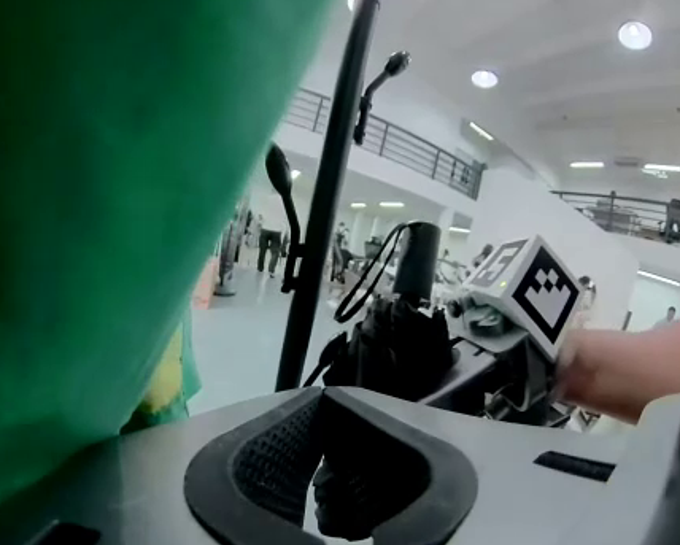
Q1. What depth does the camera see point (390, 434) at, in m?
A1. 0.068m

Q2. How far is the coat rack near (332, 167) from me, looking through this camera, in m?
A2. 0.181m

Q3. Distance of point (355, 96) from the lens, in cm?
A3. 17.4cm

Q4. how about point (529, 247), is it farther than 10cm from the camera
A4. yes

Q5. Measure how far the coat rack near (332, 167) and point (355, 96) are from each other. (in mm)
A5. 67mm

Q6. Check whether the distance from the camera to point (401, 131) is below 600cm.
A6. yes

